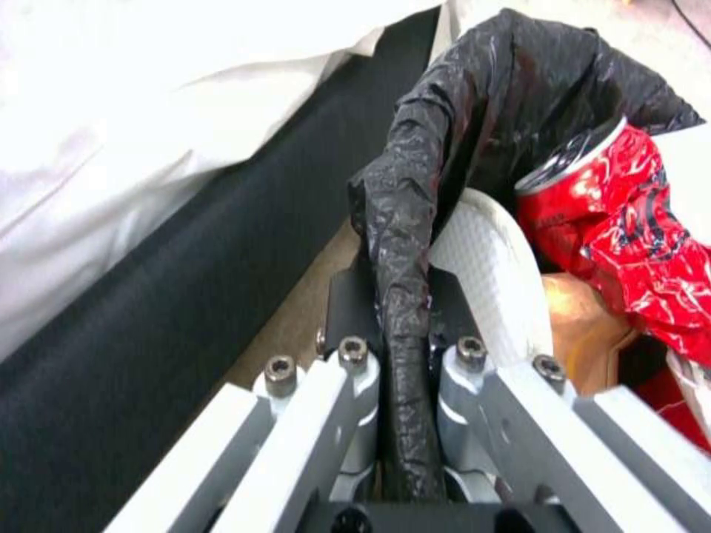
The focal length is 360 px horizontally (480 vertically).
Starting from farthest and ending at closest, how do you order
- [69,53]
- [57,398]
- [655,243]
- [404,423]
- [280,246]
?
1. [280,246]
2. [57,398]
3. [655,243]
4. [69,53]
5. [404,423]

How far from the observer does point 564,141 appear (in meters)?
0.160

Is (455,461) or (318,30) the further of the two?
(318,30)

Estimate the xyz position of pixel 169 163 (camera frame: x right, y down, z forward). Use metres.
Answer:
(-0.082, -0.033, 0.160)

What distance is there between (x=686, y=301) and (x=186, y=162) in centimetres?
20.7

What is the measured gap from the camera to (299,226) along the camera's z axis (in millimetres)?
323

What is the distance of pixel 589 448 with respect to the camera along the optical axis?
0.209ft

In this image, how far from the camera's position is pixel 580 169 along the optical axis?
0.149 metres

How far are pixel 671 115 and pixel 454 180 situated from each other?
3.93 inches

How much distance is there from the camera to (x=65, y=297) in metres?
0.190

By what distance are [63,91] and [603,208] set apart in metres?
0.196

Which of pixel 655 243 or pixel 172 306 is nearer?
pixel 655 243

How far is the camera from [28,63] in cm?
10.4

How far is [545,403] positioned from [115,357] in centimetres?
22.1

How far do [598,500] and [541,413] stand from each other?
0.016 m

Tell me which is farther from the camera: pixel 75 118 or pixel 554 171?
pixel 554 171

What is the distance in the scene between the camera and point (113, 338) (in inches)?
7.89

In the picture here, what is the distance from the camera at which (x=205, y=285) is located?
9.69 inches

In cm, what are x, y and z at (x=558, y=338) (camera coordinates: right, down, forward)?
(8.5, 2.4, 14.9)

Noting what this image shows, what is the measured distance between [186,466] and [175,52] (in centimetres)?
12.3

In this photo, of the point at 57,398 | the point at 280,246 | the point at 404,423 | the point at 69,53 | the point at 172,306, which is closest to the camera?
the point at 404,423

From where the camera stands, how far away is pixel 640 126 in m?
0.156

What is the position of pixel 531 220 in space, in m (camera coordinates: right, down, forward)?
(0.080, -0.014, 0.163)
